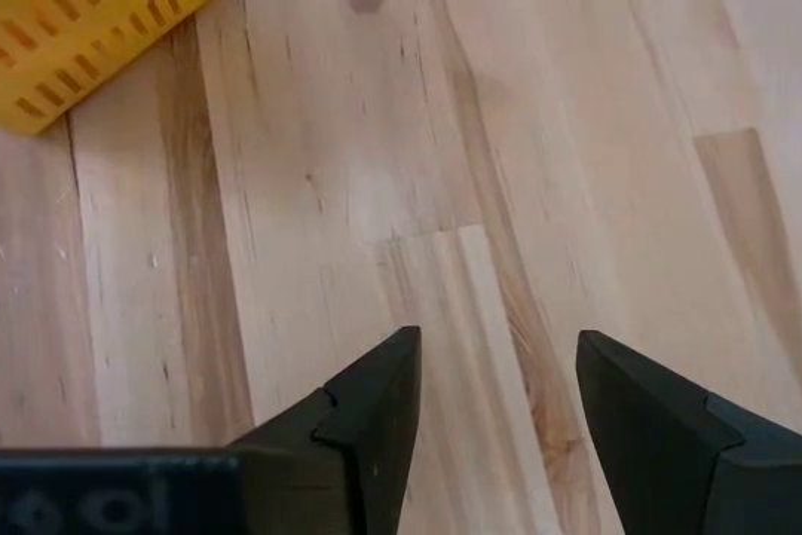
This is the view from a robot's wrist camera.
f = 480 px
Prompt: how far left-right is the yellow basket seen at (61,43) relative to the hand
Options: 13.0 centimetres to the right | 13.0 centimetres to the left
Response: 13.0 centimetres to the left

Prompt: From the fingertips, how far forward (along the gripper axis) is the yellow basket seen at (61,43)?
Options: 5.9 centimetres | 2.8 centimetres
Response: 5.9 centimetres

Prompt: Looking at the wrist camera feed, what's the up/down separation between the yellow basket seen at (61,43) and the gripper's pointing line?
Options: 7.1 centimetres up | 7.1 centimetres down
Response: 7.1 centimetres up

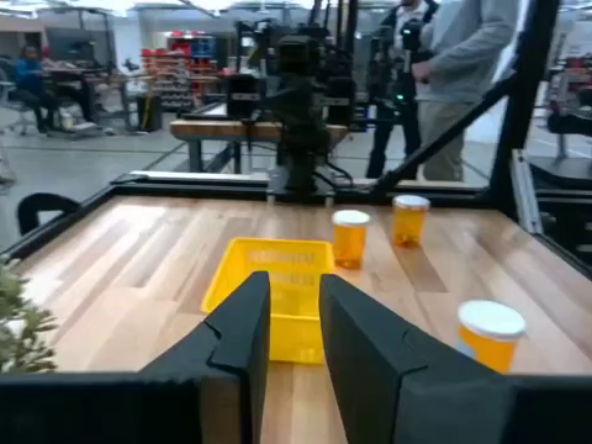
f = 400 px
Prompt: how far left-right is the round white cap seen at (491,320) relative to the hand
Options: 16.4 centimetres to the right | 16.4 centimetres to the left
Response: 16.4 centimetres to the right

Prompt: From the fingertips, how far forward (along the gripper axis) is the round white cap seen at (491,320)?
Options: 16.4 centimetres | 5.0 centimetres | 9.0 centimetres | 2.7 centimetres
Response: 16.4 centimetres

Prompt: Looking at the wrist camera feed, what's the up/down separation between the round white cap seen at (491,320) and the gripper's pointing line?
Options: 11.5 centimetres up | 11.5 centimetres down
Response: 11.5 centimetres down

